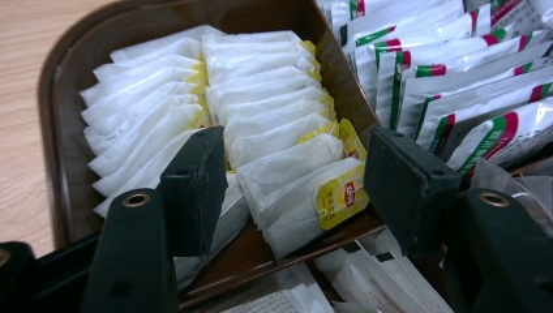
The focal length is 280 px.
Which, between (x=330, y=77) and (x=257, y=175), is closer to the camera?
(x=257, y=175)

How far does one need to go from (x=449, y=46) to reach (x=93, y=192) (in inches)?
6.92

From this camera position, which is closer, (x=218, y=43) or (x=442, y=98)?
(x=442, y=98)

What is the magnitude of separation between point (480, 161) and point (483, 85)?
37 mm

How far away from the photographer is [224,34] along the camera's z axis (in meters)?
0.152

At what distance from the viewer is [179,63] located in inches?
5.61

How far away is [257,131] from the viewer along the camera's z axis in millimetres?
134

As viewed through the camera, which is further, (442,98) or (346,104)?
(346,104)

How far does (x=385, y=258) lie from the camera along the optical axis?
105mm

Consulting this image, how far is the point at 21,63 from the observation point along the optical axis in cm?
18.0

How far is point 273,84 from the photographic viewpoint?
5.60 inches

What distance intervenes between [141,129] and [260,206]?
6.4 centimetres

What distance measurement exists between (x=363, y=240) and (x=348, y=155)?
0.164 ft

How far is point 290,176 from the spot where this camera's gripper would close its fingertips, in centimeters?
2.2

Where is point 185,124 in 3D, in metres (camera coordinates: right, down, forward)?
(-0.043, -0.015, 0.135)

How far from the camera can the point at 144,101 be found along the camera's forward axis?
0.132m

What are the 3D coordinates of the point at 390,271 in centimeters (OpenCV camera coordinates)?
(4.3, 4.3, 10.4)

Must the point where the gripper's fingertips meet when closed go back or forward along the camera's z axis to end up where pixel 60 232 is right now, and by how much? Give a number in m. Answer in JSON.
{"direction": "back", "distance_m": 0.020}

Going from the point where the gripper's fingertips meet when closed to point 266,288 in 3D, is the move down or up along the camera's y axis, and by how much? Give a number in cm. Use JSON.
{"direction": "down", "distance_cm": 4.7}

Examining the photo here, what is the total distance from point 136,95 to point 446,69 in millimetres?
142

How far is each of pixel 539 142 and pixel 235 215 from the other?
5.57 inches

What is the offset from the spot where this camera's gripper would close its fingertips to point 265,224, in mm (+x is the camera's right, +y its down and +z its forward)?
(-15, 24, 15)

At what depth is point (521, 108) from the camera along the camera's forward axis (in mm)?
112

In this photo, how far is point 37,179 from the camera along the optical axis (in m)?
0.155

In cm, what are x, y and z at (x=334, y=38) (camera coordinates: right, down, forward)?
(3.0, -5.9, 14.0)
